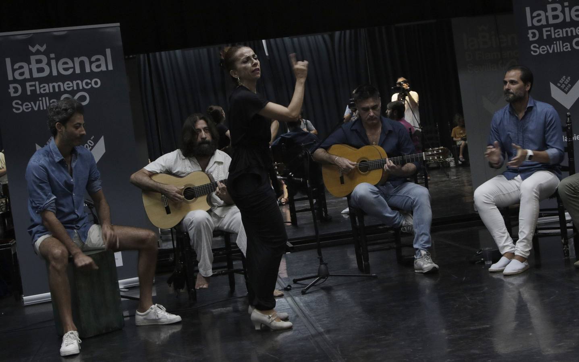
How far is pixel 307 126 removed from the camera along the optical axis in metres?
6.21

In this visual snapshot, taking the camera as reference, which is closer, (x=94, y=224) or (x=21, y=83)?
(x=94, y=224)

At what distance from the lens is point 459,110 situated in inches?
255

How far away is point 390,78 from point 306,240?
1825 mm

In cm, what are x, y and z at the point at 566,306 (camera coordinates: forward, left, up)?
(321, -140, -64)

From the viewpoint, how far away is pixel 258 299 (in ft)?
11.1

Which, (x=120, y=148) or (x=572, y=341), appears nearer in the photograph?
(x=572, y=341)

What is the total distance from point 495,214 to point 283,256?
2308mm

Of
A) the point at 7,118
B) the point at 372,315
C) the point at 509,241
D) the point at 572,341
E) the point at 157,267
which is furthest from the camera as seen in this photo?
the point at 157,267

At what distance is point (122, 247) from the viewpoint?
3.85 meters

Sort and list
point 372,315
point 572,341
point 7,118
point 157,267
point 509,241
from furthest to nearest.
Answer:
point 157,267 > point 7,118 > point 509,241 > point 372,315 > point 572,341

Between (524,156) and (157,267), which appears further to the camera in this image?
(157,267)

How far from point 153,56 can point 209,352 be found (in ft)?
12.1

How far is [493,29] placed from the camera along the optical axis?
6.45 metres

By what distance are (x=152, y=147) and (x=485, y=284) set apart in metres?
3.47

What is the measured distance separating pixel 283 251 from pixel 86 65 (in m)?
2.68

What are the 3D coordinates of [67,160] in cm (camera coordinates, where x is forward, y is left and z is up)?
(385, 135, 13)

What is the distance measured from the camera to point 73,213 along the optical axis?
12.6ft

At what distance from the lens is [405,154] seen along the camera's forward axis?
4.66 meters

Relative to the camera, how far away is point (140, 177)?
4477 mm

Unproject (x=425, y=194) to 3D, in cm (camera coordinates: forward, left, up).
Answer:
(444, -95, -9)

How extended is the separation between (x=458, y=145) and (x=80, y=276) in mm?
4177

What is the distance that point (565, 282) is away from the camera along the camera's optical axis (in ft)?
12.1
